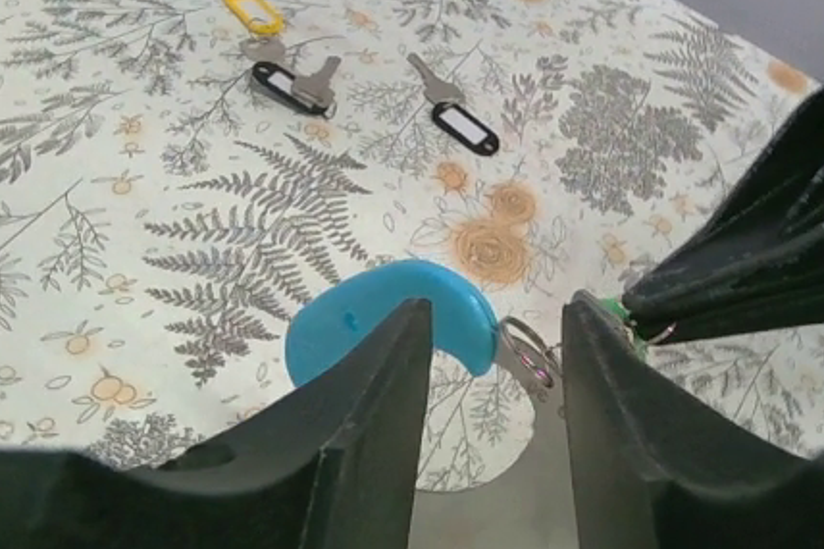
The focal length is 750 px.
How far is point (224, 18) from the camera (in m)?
0.461
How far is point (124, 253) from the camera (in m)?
0.338
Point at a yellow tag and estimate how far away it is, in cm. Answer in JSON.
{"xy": [251, 8], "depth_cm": 47.3}
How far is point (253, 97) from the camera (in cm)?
42.6
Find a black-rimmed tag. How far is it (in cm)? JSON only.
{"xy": [453, 118], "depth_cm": 46.3}
